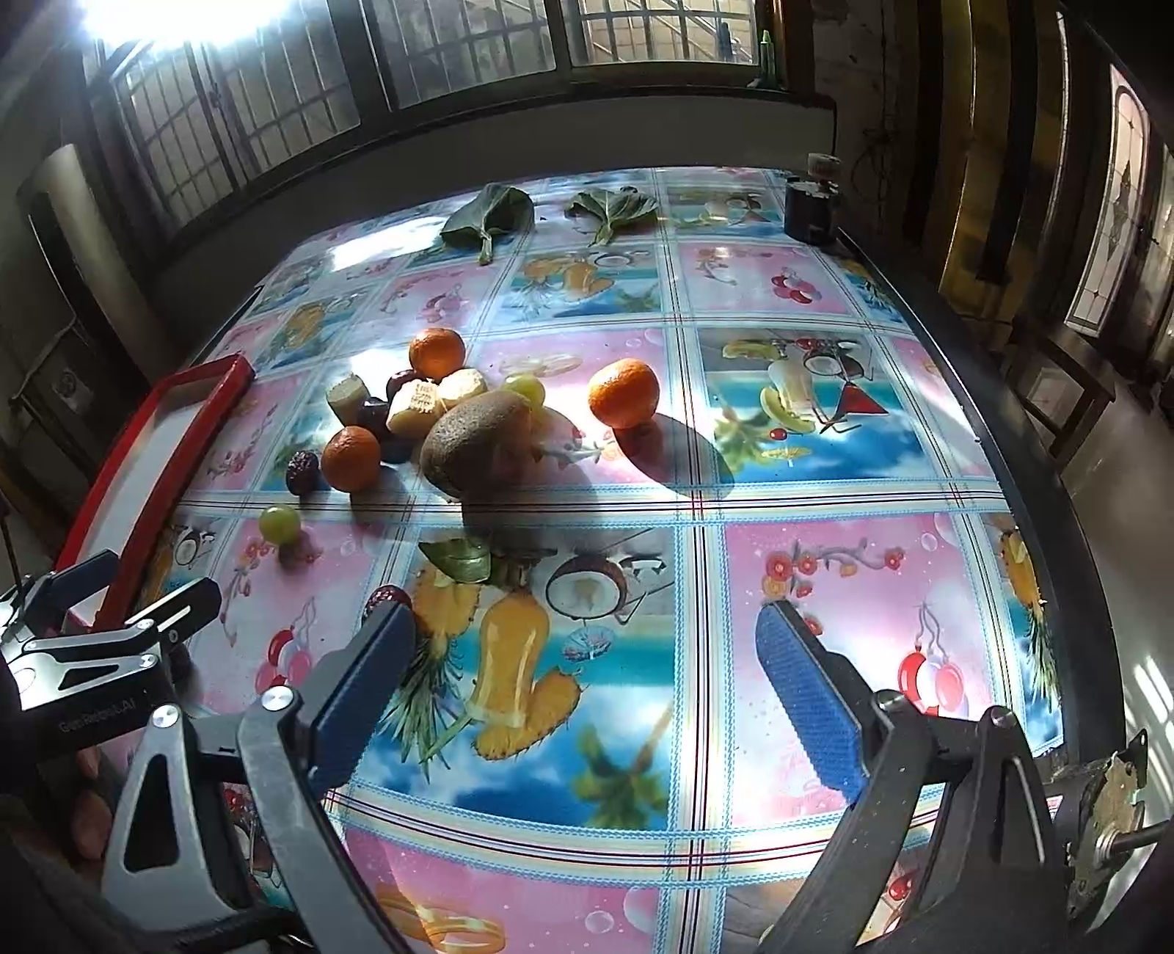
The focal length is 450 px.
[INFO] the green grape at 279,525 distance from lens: 21 cm.
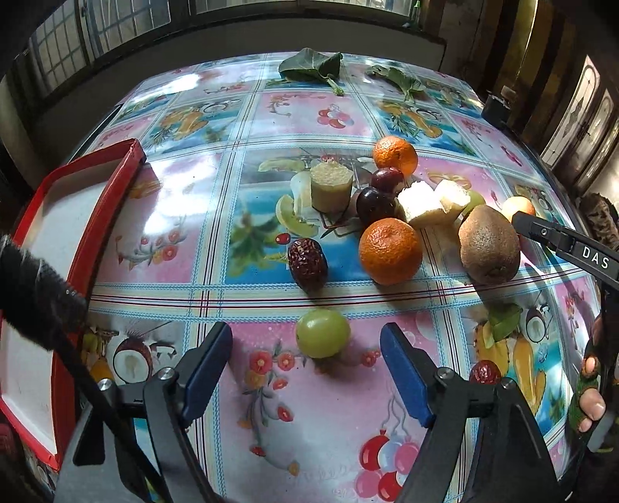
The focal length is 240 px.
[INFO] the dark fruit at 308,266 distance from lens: 12 cm.
